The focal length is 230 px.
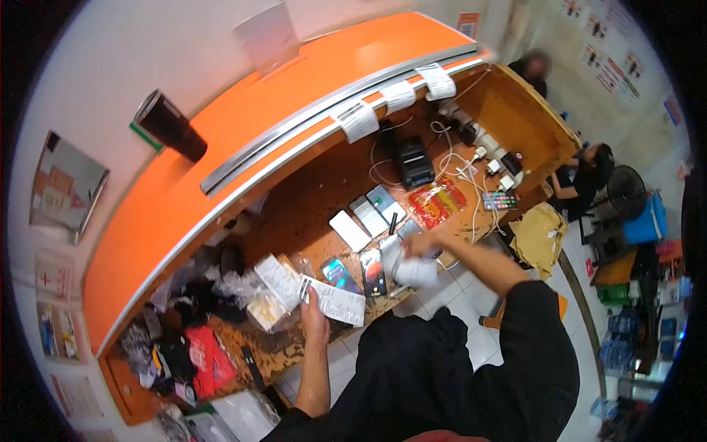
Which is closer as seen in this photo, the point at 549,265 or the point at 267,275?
the point at 267,275

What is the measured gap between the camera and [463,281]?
1.422 meters

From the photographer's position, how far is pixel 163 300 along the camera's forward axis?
57.0 centimetres

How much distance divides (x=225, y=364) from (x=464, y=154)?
1328 mm

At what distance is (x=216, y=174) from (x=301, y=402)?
53.6 cm

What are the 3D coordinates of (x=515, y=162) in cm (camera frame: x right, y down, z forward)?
(62.8, -24.8, 68.9)

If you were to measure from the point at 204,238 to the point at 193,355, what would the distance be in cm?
71.0

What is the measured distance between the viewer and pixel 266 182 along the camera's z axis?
0.446 m

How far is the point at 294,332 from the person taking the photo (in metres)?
0.749

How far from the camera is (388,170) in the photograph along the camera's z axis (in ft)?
2.772

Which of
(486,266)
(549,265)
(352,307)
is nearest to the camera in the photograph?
(486,266)

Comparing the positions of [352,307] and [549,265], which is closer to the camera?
[352,307]

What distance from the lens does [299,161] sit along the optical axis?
457mm

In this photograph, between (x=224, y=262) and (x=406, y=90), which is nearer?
(x=406, y=90)

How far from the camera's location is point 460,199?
0.769m

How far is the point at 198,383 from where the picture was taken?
25.44 inches

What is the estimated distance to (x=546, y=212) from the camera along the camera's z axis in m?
0.976

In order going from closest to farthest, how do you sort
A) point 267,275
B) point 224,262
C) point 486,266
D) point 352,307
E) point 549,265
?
point 486,266, point 352,307, point 267,275, point 224,262, point 549,265

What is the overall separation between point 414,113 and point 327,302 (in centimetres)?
81.8

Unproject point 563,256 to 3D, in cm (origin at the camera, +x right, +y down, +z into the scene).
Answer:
(180.6, 26.5, 130.5)

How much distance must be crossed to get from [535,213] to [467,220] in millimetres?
664

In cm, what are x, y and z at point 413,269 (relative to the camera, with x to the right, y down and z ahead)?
(16.8, 12.3, 61.9)

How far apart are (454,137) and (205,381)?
1.534 meters
